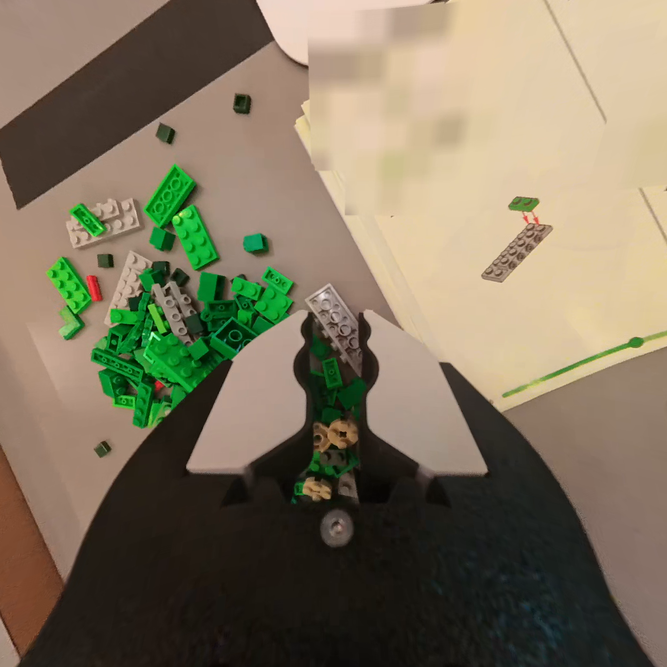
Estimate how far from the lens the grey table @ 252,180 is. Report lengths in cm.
15.0 cm
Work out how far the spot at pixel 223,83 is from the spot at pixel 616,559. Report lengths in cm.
31.1 cm
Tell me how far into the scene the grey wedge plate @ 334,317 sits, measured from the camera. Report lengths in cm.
14.6 cm
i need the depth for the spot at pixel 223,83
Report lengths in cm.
14.8 cm
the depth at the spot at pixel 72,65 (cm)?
16.1 cm
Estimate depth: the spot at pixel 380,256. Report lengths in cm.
14.2 cm
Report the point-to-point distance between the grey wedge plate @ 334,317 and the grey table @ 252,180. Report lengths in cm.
8.6 cm
